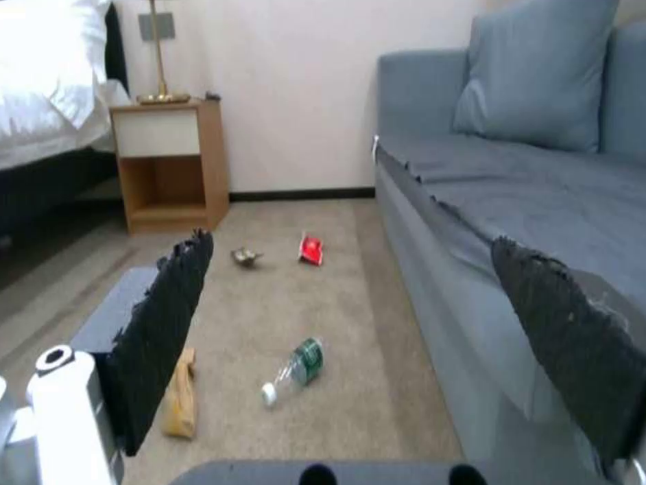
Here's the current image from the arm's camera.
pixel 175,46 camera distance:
1.75 m
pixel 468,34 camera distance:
1.71 m
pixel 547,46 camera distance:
1.14 m
